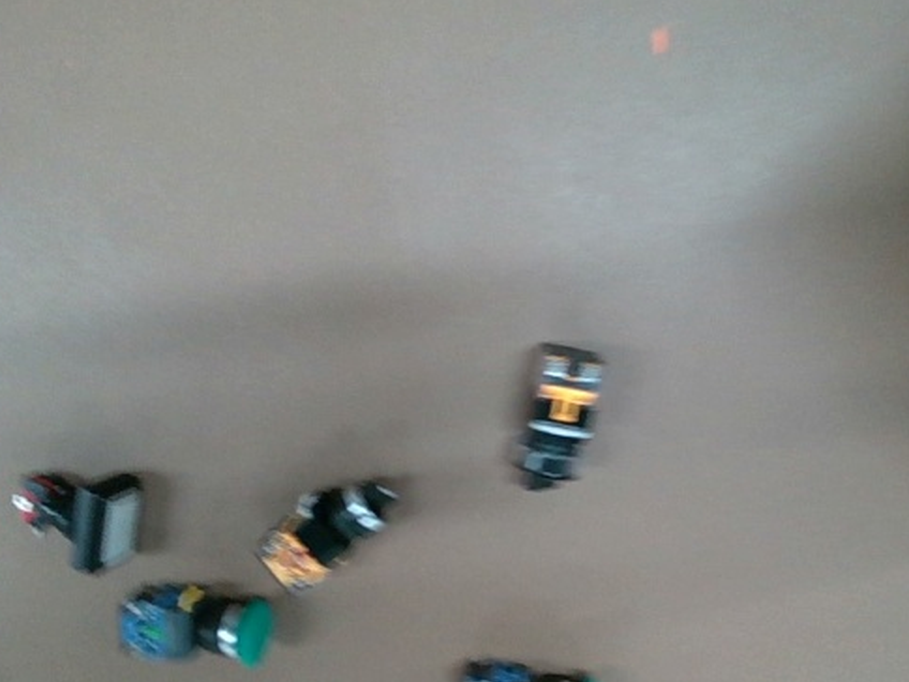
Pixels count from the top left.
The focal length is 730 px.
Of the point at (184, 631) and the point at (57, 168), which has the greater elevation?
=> point at (184, 631)
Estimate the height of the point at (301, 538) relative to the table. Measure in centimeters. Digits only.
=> 2.7
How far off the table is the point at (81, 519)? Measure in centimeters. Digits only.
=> 3.1
